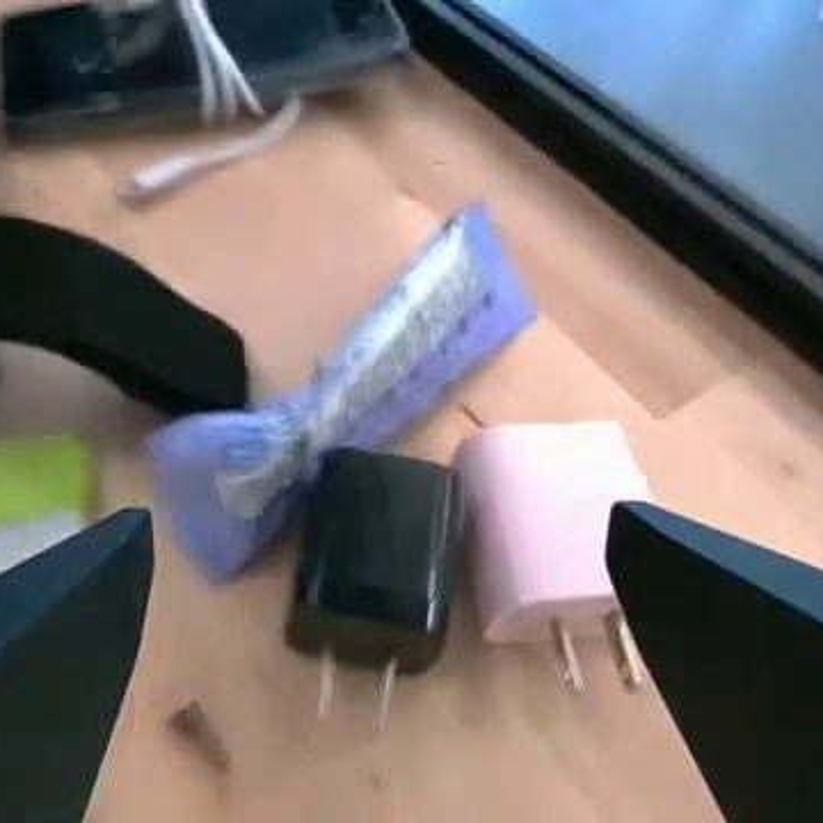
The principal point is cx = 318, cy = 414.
Please provide the x, y, z coordinates, in millimetres, of the crinkled blue wrapper in a frame centered at the closed fingertips of the gripper and aligned with the camera (x right, y down, z forward).
Answer: (-3, -23, 65)
